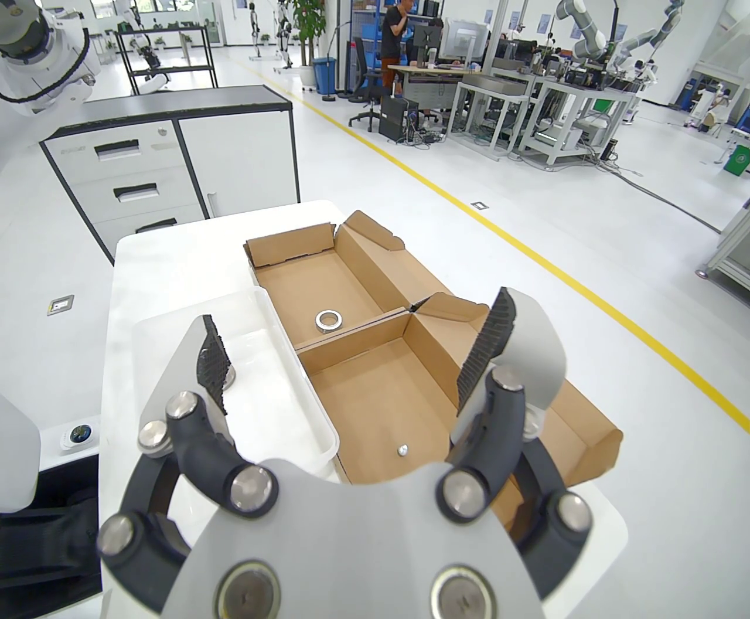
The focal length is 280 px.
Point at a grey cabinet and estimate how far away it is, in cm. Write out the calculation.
Location: (174, 151)
Edges: (65, 191), (292, 122)
Size in the image = √((292 - 65)² + (191 - 122)²) = 237 px
Physical size ≈ 77.3 cm
Depth = focal length · physical size / size in the image = 280 · 77.3 / 237 = 91.3 cm
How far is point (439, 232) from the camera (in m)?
2.071
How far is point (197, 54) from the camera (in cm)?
407.2
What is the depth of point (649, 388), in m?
1.243
